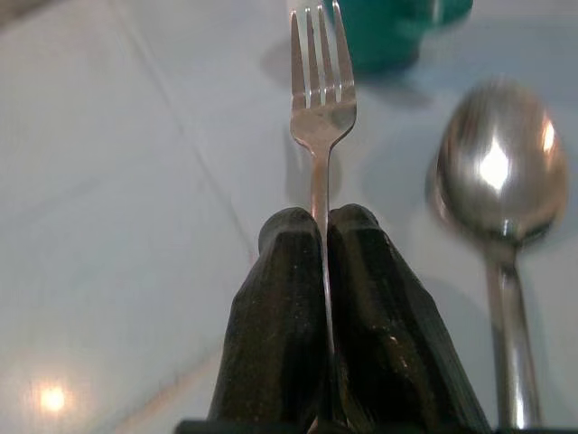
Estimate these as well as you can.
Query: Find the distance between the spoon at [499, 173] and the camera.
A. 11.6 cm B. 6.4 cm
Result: A. 11.6 cm
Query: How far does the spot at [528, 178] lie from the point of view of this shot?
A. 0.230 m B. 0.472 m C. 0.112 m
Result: C. 0.112 m
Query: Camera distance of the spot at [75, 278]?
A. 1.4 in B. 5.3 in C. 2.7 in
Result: B. 5.3 in
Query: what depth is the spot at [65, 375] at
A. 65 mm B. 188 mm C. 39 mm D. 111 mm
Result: D. 111 mm
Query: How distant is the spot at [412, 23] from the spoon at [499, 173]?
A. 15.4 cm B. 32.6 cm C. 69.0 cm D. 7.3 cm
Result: D. 7.3 cm
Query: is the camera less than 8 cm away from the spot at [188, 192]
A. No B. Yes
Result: A. No
